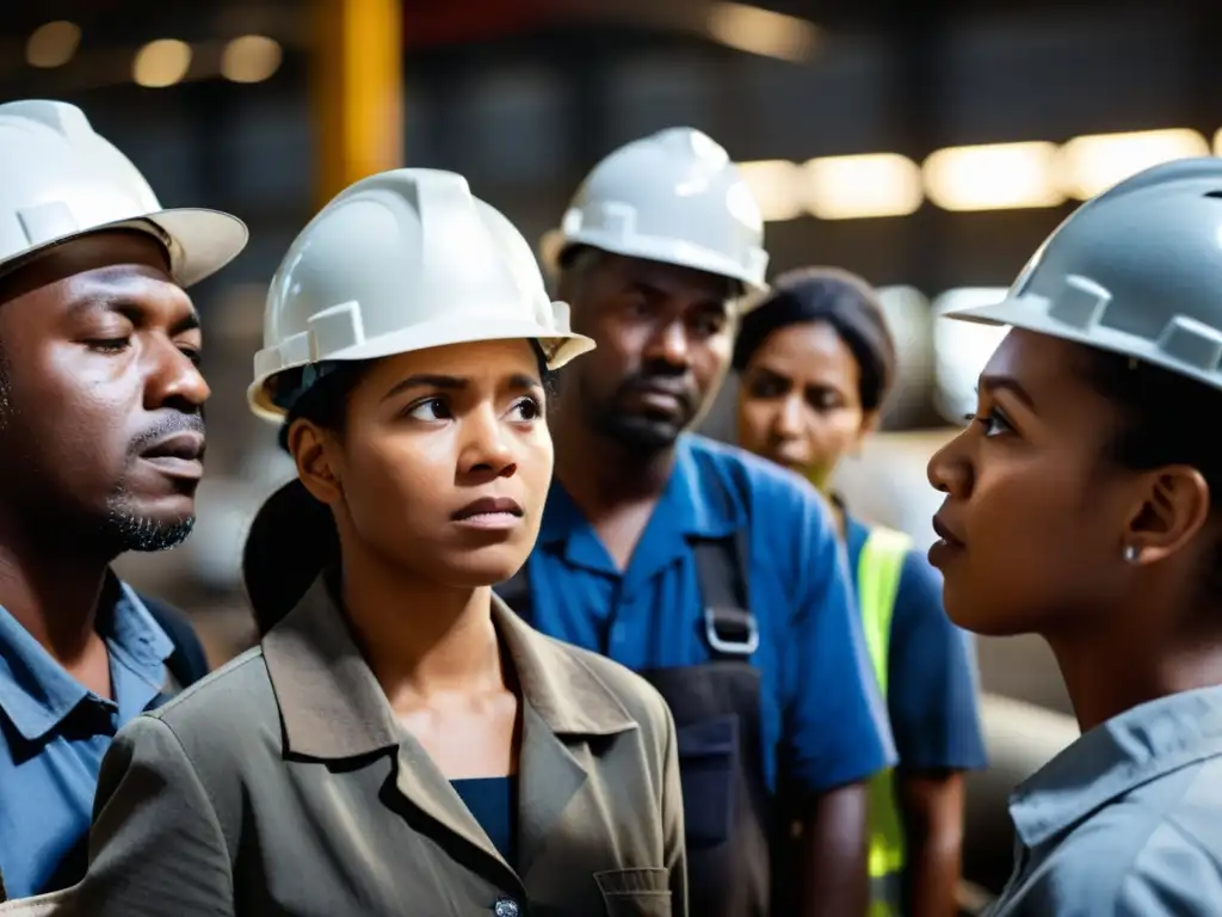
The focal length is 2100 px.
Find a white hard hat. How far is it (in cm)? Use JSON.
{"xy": [403, 282], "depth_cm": 156.8}
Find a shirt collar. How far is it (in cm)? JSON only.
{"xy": [362, 705], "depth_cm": 156.6}
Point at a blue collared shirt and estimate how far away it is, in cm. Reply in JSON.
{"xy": [783, 604], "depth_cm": 201.0}
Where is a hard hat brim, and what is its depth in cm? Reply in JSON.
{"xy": [433, 339], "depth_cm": 154.3}
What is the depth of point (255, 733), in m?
1.535
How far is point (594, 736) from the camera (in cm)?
163.9
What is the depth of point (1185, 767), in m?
1.402
